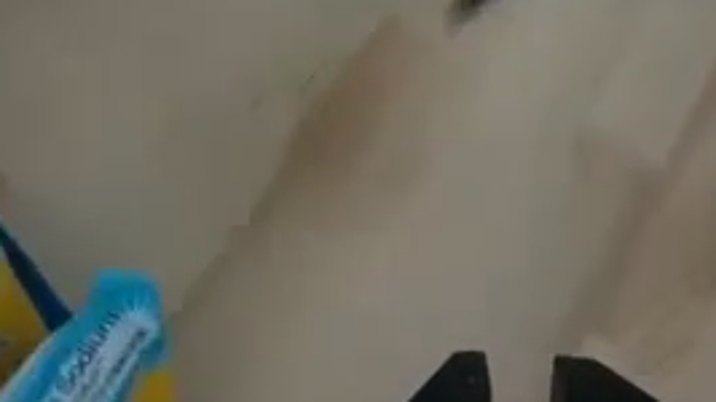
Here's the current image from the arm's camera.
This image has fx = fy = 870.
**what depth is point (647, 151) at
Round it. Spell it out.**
Thirty-eight centimetres

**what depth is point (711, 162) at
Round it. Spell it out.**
Thirty-nine centimetres

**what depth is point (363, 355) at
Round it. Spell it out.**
Thirty-two centimetres

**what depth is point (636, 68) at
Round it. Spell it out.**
Thirty-eight centimetres

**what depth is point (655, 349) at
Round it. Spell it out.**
Thirty-six centimetres

